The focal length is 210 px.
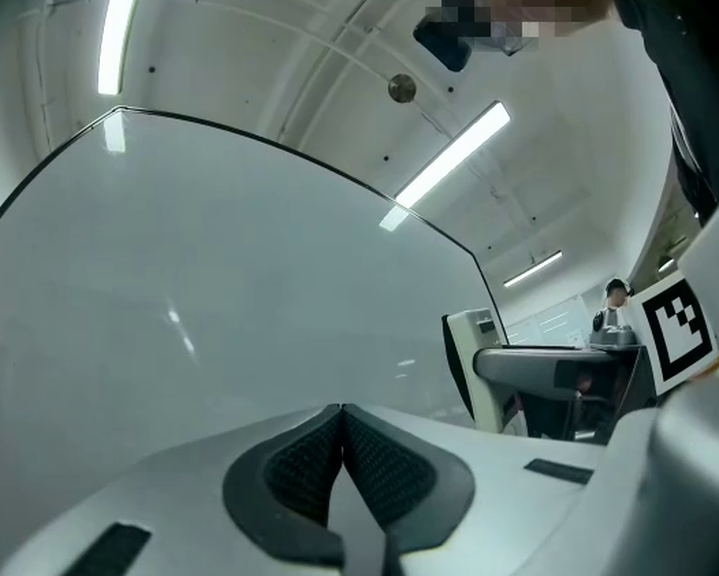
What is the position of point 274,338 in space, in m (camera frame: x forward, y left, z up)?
(0.207, 0.092, -0.054)

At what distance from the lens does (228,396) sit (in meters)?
0.152

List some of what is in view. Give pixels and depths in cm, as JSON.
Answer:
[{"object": "whiteboard", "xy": [170, 290], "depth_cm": 16.1}, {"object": "eraser", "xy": [469, 361], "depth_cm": 15.9}]

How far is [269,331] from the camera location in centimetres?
20.8

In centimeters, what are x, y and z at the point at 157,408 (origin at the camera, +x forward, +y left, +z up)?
(10.8, 16.9, -9.9)

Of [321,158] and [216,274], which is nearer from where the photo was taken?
[216,274]

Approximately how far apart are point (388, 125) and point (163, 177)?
243.2 centimetres

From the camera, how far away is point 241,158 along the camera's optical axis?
320mm

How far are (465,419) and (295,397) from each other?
340 mm

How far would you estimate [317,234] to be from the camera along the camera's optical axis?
334mm

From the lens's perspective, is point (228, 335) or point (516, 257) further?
point (516, 257)

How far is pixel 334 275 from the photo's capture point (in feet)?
1.012

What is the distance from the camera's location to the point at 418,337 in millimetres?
358

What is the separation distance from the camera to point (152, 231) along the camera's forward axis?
0.171m

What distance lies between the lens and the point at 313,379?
21.1 centimetres

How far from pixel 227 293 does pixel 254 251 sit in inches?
2.85

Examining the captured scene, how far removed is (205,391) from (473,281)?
791 millimetres

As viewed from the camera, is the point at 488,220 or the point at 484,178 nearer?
the point at 484,178
